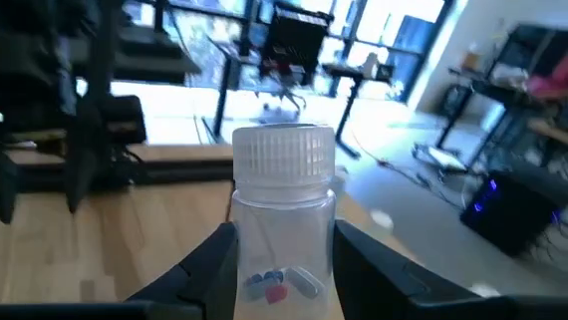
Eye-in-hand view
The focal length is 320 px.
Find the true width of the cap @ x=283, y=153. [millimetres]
18 mm.
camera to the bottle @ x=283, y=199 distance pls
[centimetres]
9.6 cm.
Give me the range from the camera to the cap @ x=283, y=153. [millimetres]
92 mm.
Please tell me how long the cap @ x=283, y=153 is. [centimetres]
3.1 cm.
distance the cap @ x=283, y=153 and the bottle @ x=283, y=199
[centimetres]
1.4 cm.
